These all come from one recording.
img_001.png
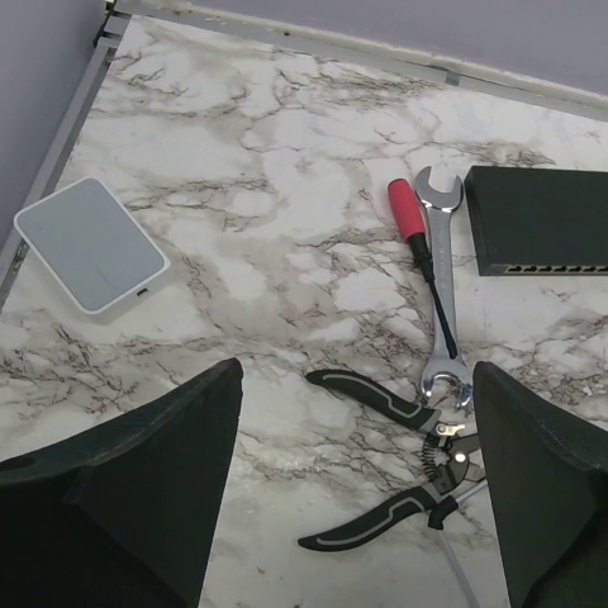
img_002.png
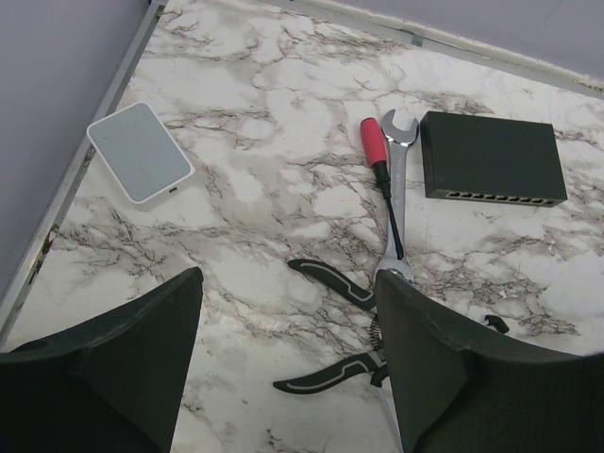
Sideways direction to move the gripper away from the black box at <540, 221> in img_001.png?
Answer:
Left
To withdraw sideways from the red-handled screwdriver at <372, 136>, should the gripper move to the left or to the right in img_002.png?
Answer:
Left
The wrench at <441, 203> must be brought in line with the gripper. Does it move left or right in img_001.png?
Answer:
Left
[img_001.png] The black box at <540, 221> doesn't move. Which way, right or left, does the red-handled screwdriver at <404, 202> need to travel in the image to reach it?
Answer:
Right
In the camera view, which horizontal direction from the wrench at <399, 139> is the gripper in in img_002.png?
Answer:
Left
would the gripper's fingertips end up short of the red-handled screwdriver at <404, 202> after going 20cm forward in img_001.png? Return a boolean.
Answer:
True
